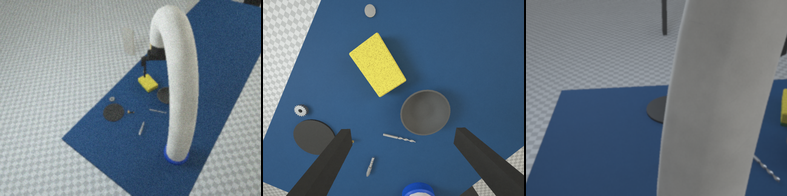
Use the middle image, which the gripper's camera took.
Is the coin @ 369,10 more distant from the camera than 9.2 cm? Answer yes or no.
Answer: Yes
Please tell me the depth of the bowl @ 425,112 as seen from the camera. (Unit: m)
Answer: 0.224 m
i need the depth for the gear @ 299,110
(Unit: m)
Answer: 0.223 m
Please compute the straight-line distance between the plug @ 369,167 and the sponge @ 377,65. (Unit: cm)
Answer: 24.5 cm
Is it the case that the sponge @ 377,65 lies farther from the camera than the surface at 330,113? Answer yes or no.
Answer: No
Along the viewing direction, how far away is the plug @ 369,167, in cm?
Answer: 26.3 cm
